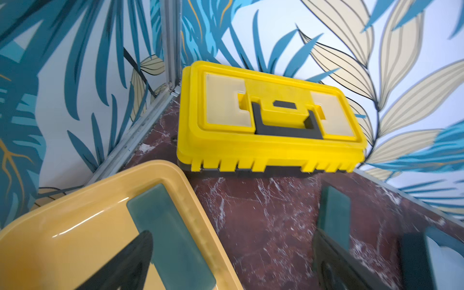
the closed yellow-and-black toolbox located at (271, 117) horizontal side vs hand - right
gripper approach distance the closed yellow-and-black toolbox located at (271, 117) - 20.8cm
